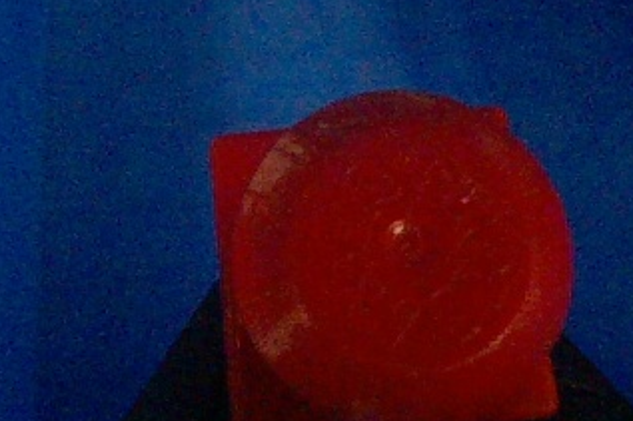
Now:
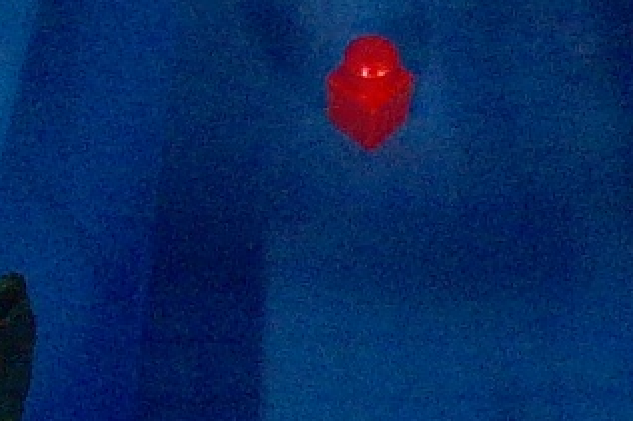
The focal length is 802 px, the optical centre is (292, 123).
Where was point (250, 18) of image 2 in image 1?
[149, 56]
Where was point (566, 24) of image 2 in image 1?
[574, 28]
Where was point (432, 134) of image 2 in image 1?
hidden
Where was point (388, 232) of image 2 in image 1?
hidden
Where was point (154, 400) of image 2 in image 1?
out of view
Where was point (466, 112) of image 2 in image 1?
hidden
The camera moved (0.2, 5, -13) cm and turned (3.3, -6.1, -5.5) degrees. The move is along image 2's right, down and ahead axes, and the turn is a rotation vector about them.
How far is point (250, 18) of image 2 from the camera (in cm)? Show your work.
In image 1: (149, 56)
Lens distortion: small
With the camera's turn undone = (149, 56) rotated by (-3.3, 6.1, 5.5) degrees = (241, 94)
Disparity in y = 94 - 18 = 76 px
Pixels from centre = 94 - 123 = -29 px
Depth = (focal length * move down - pixels from centre * move ahead) / disparity = (802 * 5 - (-29) * (-13)) / 76 = (4010 - 377) / 76 = 3633 / 76 = 47.8 cm
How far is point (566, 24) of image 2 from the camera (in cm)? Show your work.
In image 1: (574, 28)
Lens distortion: small
With the camera's turn undone = (574, 28) rotated by (-3.3, 6.1, 5.5) degrees = (679, 104)
Disparity in x = 679 - 566 = 113 px
Pixels from centre = 679 - 292 = 387 px
Depth = (focal length * move right - pixels from centre * move ahead) / disparity = (802 * 0.2 - 387 * (-13)) / 113 = (160.4 - (-5031)) / 113 = 5191.4 / 113 = 45.9 cm
